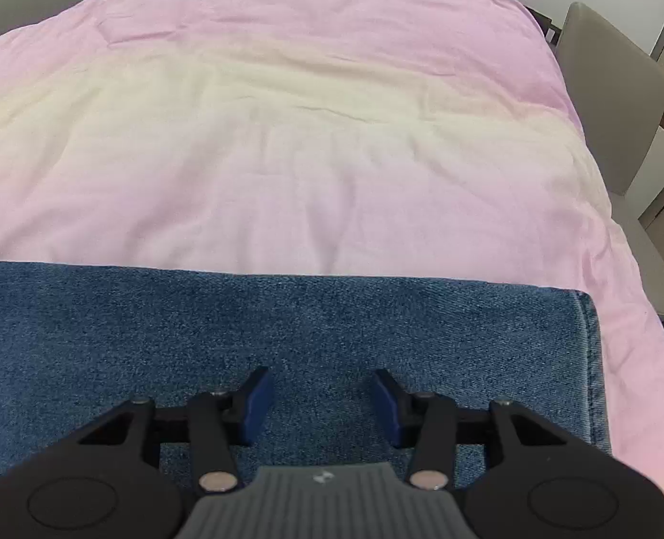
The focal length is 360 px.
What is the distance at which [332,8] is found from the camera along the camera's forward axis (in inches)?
16.18

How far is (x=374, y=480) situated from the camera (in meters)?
0.054

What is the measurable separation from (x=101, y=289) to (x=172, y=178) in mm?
99

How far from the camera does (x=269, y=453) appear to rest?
136 millimetres

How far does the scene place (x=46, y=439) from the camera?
11.6 centimetres

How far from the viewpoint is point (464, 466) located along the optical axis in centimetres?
12.8

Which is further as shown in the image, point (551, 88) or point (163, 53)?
point (551, 88)

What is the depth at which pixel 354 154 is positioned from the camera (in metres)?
0.270

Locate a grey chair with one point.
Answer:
(616,91)

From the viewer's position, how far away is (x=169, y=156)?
0.238 meters

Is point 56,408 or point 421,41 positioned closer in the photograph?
point 56,408

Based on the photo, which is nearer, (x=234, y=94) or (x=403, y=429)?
(x=403, y=429)

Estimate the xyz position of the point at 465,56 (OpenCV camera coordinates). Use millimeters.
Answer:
(185, -302, 408)

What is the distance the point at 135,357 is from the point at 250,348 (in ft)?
0.190

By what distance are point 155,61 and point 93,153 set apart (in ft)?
0.536

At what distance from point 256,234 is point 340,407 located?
0.113 m

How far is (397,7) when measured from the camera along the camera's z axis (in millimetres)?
431

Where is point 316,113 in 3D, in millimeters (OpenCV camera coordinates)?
(-13, -141, 296)
